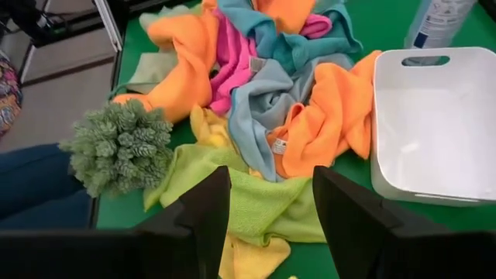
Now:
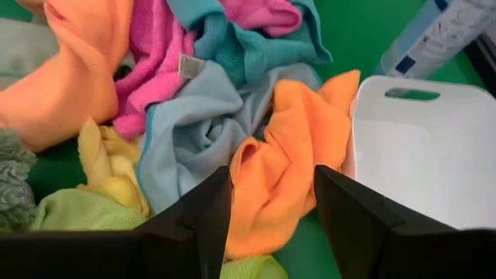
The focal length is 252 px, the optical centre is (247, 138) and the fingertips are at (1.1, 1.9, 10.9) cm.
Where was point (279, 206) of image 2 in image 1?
[320, 143]
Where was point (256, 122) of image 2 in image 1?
[303, 94]
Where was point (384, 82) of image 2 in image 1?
[398, 54]
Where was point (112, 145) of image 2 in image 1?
[210, 119]
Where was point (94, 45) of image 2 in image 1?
[198, 58]
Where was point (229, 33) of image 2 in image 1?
[280, 39]
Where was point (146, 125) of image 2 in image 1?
[232, 100]
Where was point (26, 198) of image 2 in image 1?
[167, 147]
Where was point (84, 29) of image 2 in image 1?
[192, 48]
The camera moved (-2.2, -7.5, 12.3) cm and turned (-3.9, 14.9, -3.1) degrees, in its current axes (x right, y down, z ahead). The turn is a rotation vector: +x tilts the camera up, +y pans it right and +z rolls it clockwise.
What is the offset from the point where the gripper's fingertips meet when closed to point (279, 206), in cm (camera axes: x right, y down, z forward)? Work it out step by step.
Same point in image 1: (320, 143)
Lens distortion: small
With the camera's turn undone = (320, 143) rotated by (3.9, -14.9, 3.1) degrees = (253, 128)
Disparity in y = 128 - 206 = -78 px
Pixels from centre = 128 - 138 = -10 px
Depth = (focal length * move down - pixels from centre * move ahead) / disparity = (252 * (-7.5) - (-10) * 12.3) / (-78) = (-1890 - (-123)) / (-78) = -1767 / (-78) = 22.7 cm
Right of the camera = (x - centre x) * depth / focal length = (279 - 247) * 22.7 / 252 = 2.9 cm
Down from the camera = (y - centre y) * depth / focal length = (206 - 138) * 22.7 / 252 = 6.1 cm
Offset = (right, down, depth) - fingertips = (2.9, 6.1, 22.7) - (1.1, 1.9, 10.9) = (1.8, 4.2, 11.8) cm
Is that point where the fingertips would close? no
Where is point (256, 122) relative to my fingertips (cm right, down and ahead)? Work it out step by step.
Same point in image 1: (303, 94)
Lens distortion: small
With the camera's turn undone = (303, 94) rotated by (3.9, -14.9, 3.1) degrees = (240, 79)
Disparity in y = 79 - 122 = -43 px
Pixels from centre = 79 - 138 = -59 px
Depth = (focal length * move down - pixels from centre * move ahead) / disparity = (252 * (-7.5) - (-59) * 12.3) / (-43) = (-1890 - (-725.7)) / (-43) = -1164.3 / (-43) = 27.1 cm
Right of the camera = (x - centre x) * depth / focal length = (256 - 247) * 27.1 / 252 = 1.0 cm
Down from the camera = (y - centre y) * depth / focal length = (122 - 138) * 27.1 / 252 = -1.7 cm
Offset = (right, down, depth) - fingertips = (1.0, -1.7, 27.1) - (1.1, 1.9, 10.9) = (-0.1, -3.6, 16.2) cm
Is that point where the fingertips would close? no
